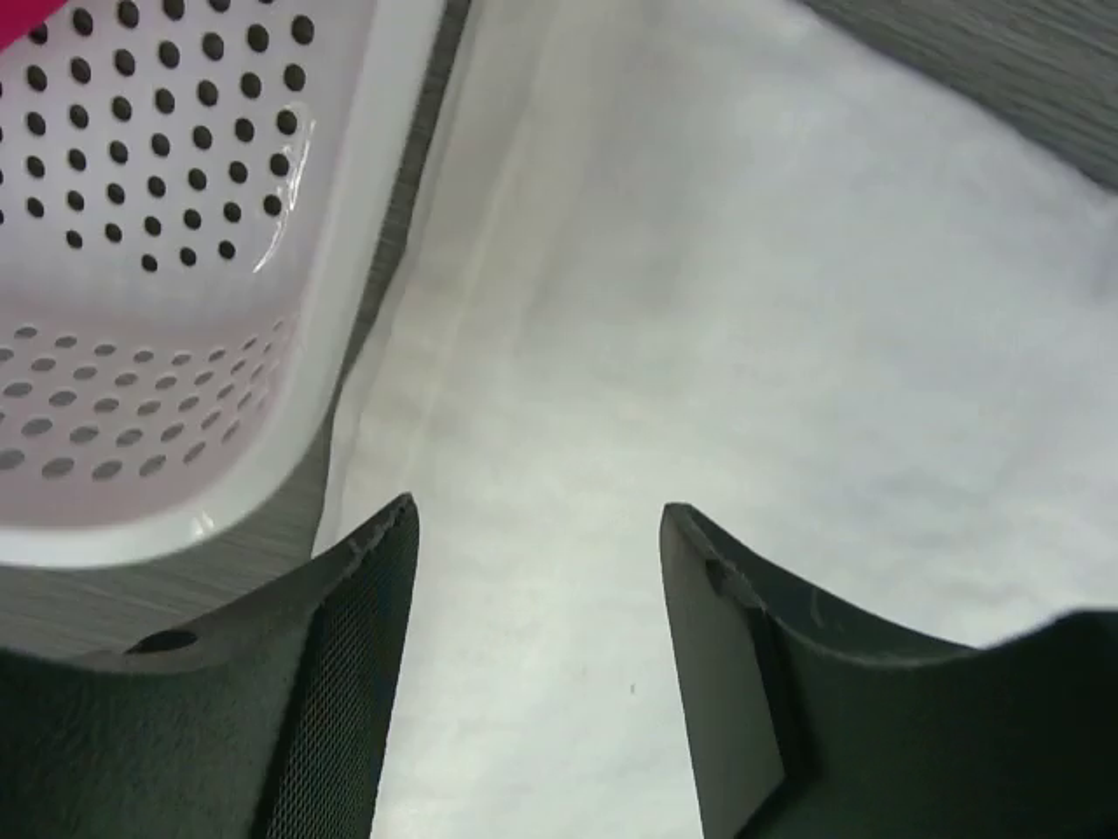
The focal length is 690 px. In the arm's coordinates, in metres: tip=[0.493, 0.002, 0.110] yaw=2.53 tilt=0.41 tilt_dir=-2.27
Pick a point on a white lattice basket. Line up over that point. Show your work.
White lattice basket: at (200, 149)
Going straight down, the gripper lands at: (536, 354)
Error right in the image: about -0.096 m
Error up in the image: about 0.065 m
Image right, in the arm's axes = (cos(yaw), sin(yaw)) = (cos(2.53), sin(2.53)) = (-0.819, 0.574)
Image up, in the arm's axes = (-sin(yaw), cos(yaw)) = (-0.574, -0.819)
Move = error right * image right + error up * image up = -0.096 * (-0.819, 0.574) + 0.065 * (-0.574, -0.819) = (0.041, -0.108) m
New position = tip + move = (0.493, 0.002) + (0.041, -0.108) = (0.534, -0.106) m
Distance to move = sqrt(0.041^2 + (-0.108)^2) = 0.116 m
Lined up to begin with (within 0.02 m)? 0.116 >= 0.02, so no
